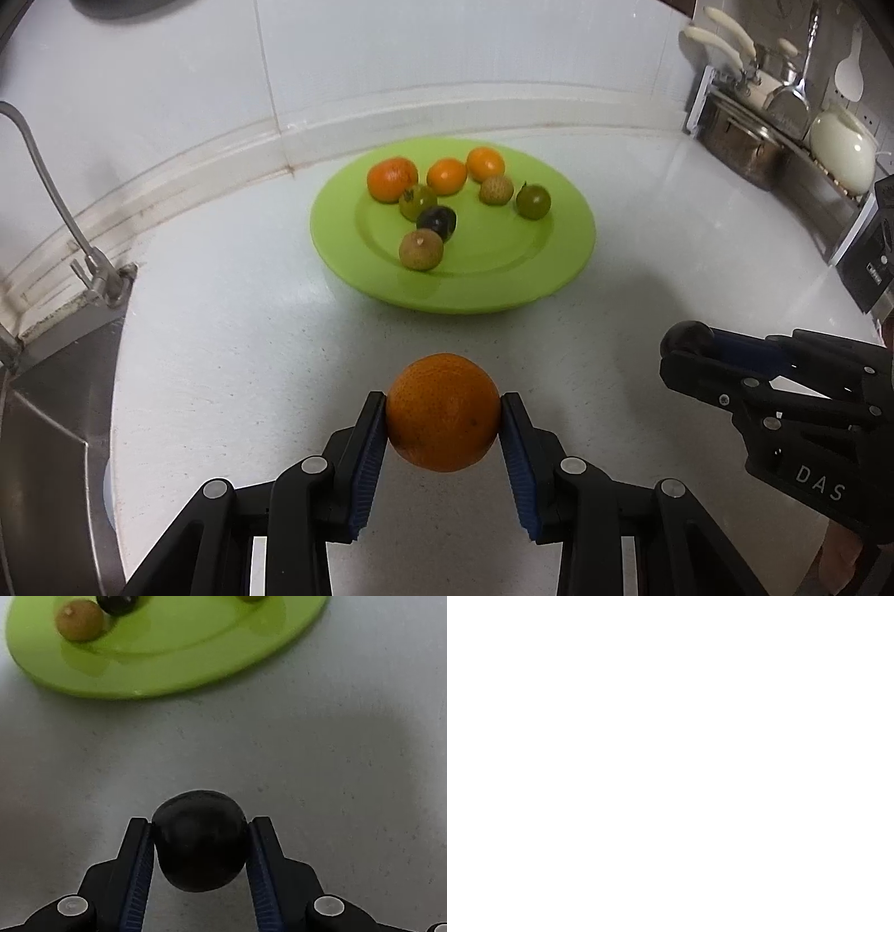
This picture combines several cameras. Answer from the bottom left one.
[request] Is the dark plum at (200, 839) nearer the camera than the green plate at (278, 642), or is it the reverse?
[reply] It looks like the dark plum is nearer.
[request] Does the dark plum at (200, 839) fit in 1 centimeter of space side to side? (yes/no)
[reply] No
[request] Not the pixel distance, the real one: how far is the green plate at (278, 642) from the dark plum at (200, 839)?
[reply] roughly 0.115 meters
